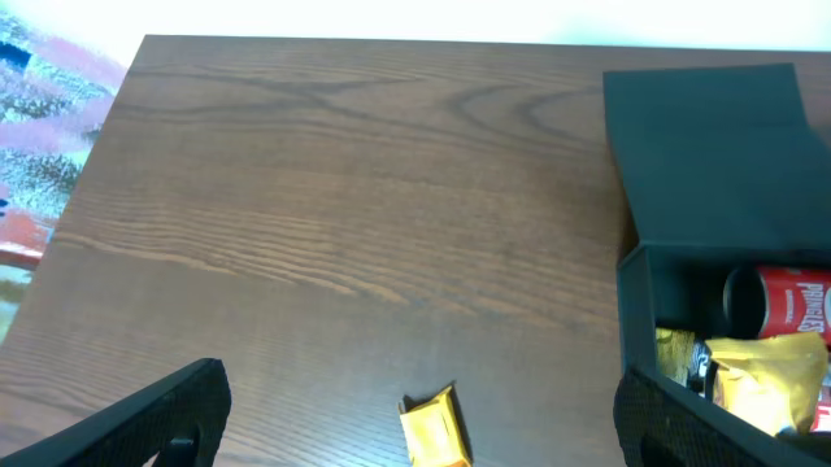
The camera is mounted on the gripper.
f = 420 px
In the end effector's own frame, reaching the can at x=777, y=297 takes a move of 28.7 cm right, 12.1 cm down and 20.7 cm forward.
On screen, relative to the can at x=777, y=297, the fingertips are lower.
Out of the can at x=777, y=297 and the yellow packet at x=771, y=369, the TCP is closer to the yellow packet.
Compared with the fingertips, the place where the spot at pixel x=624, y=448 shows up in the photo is lower.
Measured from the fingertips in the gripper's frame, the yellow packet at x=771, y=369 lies 20.5 cm right, 10.5 cm down and 11.2 cm forward.
